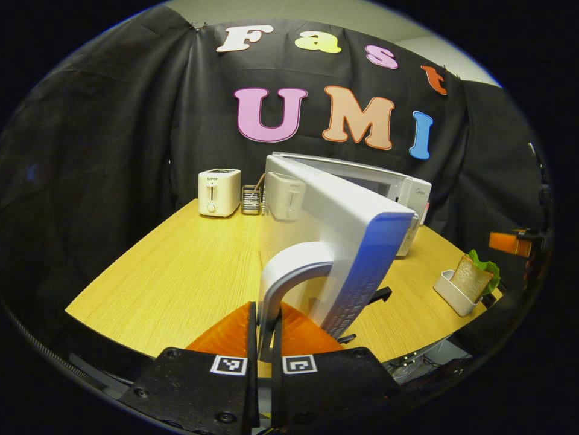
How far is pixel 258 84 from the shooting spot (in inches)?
25.26

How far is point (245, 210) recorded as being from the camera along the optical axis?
0.644m

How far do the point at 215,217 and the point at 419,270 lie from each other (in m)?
0.641

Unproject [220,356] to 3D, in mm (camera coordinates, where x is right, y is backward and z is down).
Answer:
(-29, -61, 72)

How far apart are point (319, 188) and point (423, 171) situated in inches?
40.29

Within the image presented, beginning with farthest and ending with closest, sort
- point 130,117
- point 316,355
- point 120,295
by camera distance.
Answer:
point 130,117
point 120,295
point 316,355

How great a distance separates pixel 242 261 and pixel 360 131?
0.773 metres

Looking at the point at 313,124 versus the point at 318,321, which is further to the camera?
the point at 313,124

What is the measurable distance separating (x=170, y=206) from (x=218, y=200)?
37.9cm

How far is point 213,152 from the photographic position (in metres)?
0.753

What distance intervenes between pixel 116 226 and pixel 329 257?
69.4cm

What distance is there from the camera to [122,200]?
1.546ft

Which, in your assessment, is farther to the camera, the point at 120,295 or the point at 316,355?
the point at 120,295

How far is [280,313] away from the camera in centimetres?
11.5

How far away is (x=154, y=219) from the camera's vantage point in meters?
0.661

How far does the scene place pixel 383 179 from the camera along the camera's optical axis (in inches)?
15.90

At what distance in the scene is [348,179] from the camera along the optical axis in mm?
394

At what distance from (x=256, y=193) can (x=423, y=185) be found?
0.522m

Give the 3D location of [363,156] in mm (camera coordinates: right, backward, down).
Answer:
(345, -795, -310)

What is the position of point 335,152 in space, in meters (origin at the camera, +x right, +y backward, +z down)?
(0.205, -0.786, -0.319)

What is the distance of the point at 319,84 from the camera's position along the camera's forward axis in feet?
2.121

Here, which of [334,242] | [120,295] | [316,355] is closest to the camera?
[316,355]
